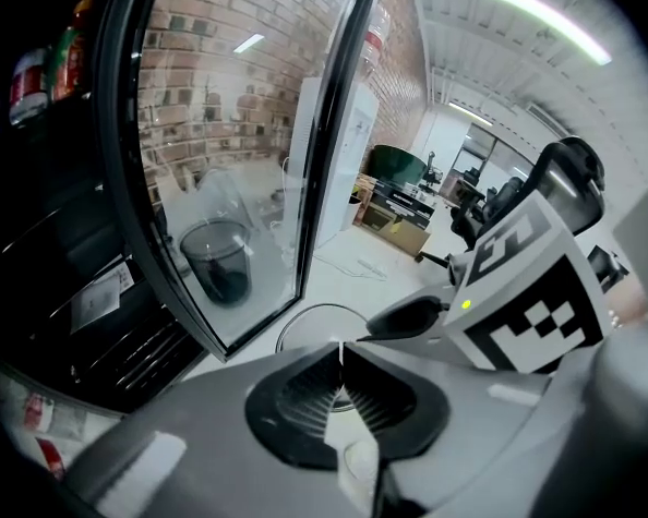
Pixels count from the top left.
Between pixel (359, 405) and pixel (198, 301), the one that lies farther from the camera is pixel (198, 301).
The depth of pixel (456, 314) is 5.7 cm.
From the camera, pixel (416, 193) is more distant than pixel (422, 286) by 21.7 cm.
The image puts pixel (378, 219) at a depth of 119.2 cm.
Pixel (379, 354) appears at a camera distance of 8.7 cm.
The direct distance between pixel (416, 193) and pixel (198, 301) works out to 141.2 cm.
